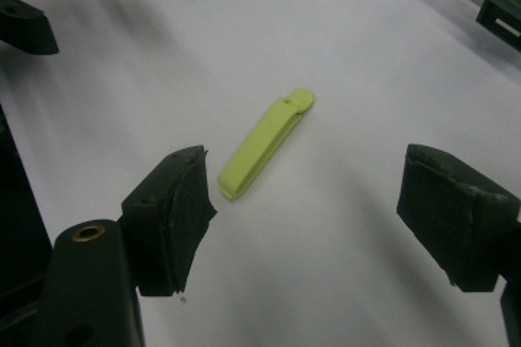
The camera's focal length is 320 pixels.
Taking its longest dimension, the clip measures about 69 millimeters.
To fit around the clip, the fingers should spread 15 millimeters.
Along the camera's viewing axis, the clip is 154 millimeters out.
